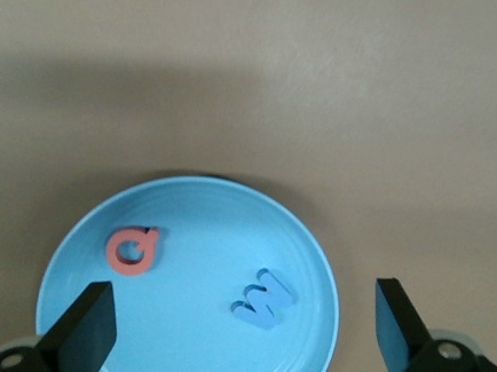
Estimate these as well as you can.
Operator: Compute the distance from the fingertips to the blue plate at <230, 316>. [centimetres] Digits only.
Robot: 16.7
